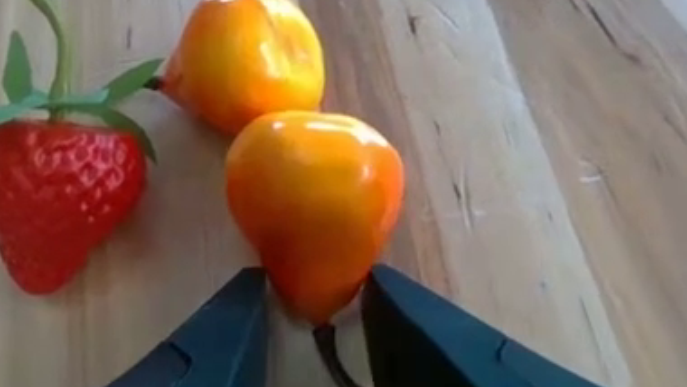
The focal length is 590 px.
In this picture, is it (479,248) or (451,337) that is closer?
(451,337)

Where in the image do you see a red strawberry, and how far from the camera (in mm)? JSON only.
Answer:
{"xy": [58, 196], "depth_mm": 94}

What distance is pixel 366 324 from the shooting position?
0.10m

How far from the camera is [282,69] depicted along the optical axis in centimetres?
10.8

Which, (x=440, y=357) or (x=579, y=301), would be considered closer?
(x=440, y=357)

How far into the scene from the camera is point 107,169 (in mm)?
98

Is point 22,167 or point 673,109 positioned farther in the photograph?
point 673,109

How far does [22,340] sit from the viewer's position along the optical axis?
107 mm

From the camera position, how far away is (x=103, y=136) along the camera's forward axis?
0.324 ft

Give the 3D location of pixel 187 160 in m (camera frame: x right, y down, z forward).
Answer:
(-0.034, -0.007, 0.123)

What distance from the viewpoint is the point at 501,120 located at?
0.13 m

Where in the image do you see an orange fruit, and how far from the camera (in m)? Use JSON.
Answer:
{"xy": [244, 51], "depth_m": 0.105}

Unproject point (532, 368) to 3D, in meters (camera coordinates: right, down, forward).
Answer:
(0.021, 0.020, 0.070)

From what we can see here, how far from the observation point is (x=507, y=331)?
112 mm

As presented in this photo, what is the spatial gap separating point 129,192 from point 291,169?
34 millimetres

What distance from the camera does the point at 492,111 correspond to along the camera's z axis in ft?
0.42

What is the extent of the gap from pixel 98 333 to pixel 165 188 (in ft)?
0.10

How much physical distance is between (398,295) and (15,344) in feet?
0.25

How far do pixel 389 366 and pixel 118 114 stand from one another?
6.4 centimetres
